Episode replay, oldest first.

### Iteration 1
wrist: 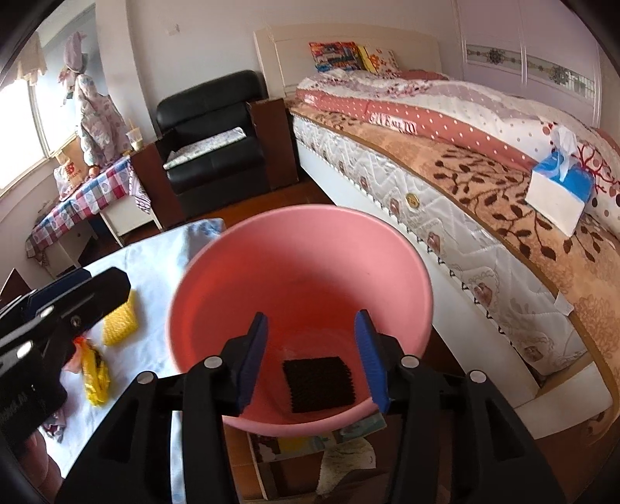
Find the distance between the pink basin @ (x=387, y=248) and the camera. ~22.4 cm.
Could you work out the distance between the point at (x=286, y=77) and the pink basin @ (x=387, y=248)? ~180.2 cm.

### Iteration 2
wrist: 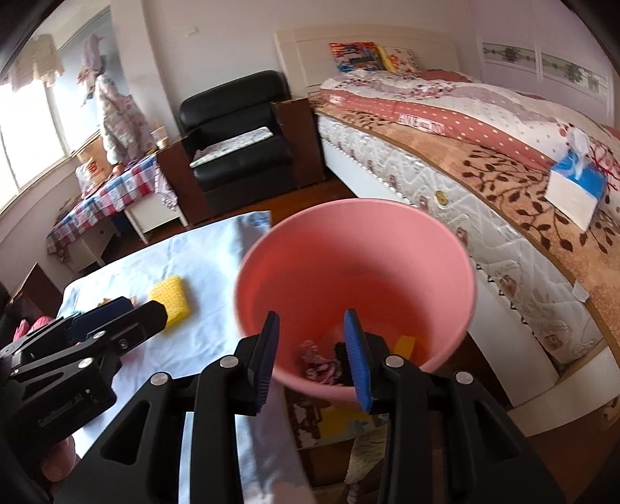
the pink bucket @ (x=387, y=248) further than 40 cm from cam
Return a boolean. False
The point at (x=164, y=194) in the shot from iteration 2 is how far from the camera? ~118.8 cm.

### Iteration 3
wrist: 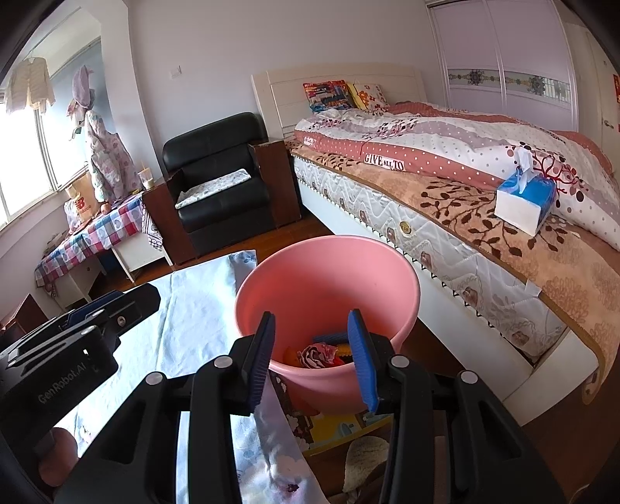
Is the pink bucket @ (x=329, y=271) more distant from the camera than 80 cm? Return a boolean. False
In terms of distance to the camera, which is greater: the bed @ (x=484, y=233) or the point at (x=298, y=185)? The point at (x=298, y=185).
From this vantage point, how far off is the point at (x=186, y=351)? ~27.6 cm.
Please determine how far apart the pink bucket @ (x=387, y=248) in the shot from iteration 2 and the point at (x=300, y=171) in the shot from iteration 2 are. ~116.7 cm.
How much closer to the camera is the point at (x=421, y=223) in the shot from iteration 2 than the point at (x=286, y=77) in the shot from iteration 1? 117.2 cm.
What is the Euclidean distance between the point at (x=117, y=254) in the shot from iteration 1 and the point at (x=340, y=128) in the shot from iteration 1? ~69.2 cm.
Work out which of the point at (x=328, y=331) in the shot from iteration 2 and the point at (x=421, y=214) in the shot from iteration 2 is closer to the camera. The point at (x=421, y=214) in the shot from iteration 2.
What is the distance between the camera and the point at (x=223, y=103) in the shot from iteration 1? ~136.2 cm.
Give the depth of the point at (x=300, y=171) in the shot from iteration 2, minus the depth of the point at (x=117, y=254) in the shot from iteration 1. 103.9 cm.
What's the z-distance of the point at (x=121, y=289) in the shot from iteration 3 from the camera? ~133.7 cm.
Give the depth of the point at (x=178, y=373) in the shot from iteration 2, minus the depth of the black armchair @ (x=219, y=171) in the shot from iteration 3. -140.3 cm.
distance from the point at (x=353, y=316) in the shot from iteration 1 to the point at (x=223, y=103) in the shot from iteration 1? ~170.2 cm.
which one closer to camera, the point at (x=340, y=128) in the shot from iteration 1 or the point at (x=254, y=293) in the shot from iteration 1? The point at (x=254, y=293) in the shot from iteration 1.
